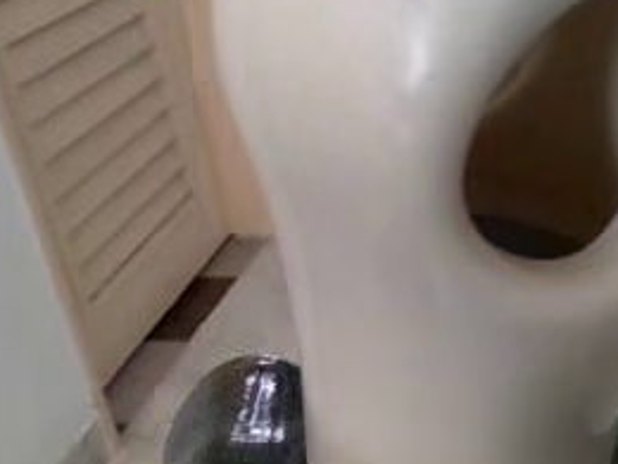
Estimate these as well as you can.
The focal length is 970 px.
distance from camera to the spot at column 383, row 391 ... 5.7 cm
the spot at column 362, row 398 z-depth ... 5.8 cm
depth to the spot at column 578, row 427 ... 5.8 cm
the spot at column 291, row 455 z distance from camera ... 7.3 cm
